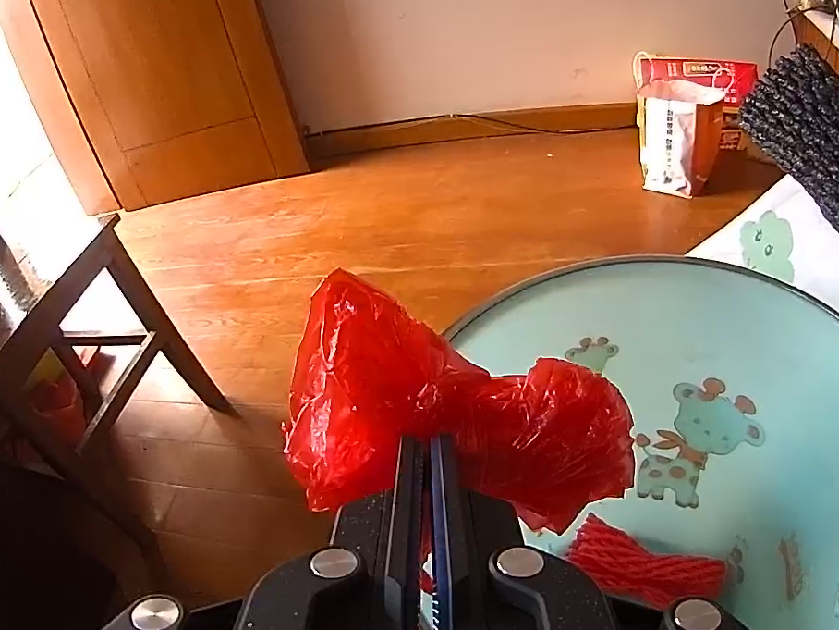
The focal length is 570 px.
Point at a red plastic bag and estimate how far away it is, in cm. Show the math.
Position in the image: (543, 439)
Edges: (291, 386), (630, 418)
Apparent span = √((630 − 291)² + (418 − 386)²) = 341 px
True span ≈ 8.4 cm
Depth = focal length × true span / apparent span = 570 × 8.4 / 341 = 14.0 cm
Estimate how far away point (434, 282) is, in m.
1.249
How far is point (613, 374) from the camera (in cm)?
29.1
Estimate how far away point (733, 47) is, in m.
1.395
